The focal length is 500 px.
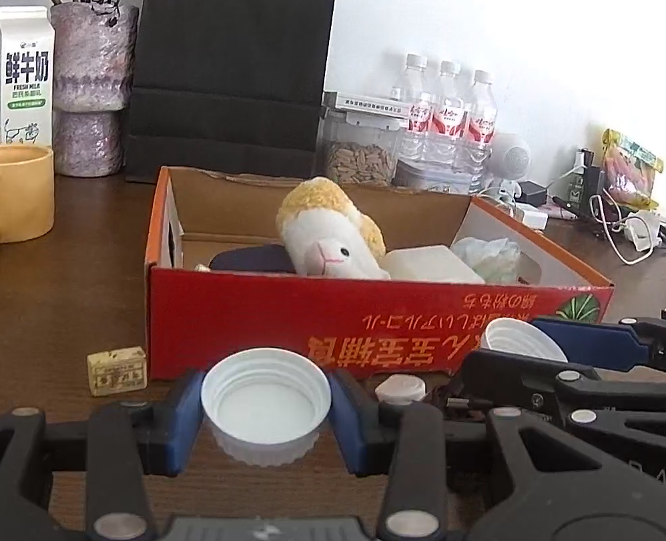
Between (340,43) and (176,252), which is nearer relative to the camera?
(176,252)

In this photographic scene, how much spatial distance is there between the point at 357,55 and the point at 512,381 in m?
0.69

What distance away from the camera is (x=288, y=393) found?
0.468ft

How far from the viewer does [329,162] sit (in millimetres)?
687

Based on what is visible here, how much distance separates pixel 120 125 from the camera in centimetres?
62.1

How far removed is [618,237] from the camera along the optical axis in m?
0.82

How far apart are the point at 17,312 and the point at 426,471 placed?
319 mm

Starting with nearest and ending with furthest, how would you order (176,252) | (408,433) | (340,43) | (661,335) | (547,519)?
(547,519)
(408,433)
(661,335)
(176,252)
(340,43)

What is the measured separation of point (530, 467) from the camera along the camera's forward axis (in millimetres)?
75

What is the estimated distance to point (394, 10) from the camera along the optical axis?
720 mm

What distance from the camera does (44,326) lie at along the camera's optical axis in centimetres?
28.7

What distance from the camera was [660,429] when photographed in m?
0.11

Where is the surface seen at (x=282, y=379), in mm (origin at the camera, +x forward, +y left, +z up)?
(145, 15, -32)

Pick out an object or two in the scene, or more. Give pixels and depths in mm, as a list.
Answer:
- red cardboard box (372,339): 288 mm
- small yellow block (115,371): 242 mm
- yellow mug (7,203): 368 mm
- small white disc (399,387): 284 mm

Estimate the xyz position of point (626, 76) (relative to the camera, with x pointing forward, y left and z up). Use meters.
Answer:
(0.861, -0.634, 0.395)

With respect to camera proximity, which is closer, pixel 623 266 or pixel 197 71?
pixel 197 71

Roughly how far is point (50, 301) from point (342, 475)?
238 mm

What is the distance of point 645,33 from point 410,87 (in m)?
0.61
